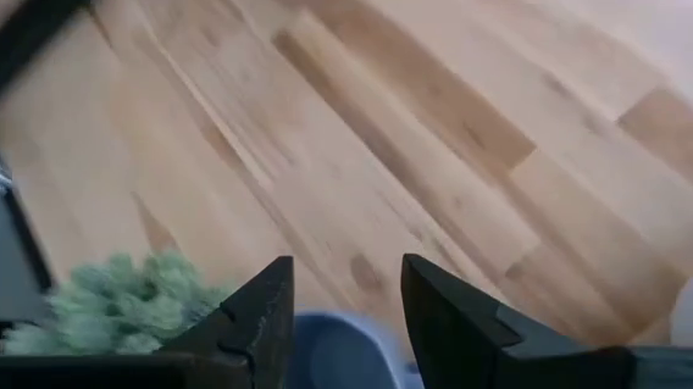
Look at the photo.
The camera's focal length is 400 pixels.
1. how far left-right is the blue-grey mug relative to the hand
Right 1.9 cm.
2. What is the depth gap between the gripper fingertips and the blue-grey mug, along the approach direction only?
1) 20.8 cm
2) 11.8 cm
2) 11.8 cm
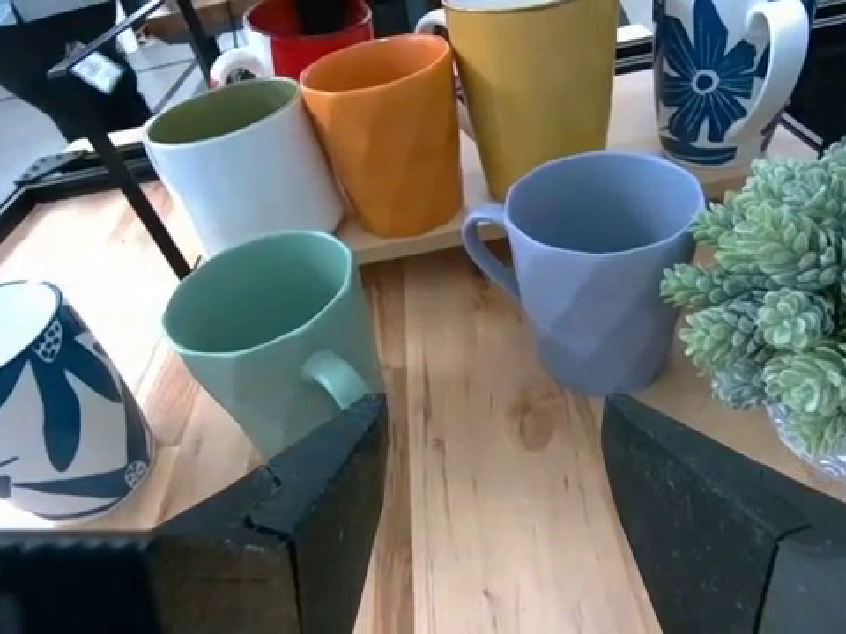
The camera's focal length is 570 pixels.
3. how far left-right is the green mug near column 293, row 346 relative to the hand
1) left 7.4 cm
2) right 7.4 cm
1) left 7.4 cm
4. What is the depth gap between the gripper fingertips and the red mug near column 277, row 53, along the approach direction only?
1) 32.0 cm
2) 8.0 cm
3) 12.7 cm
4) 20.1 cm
1) 32.0 cm
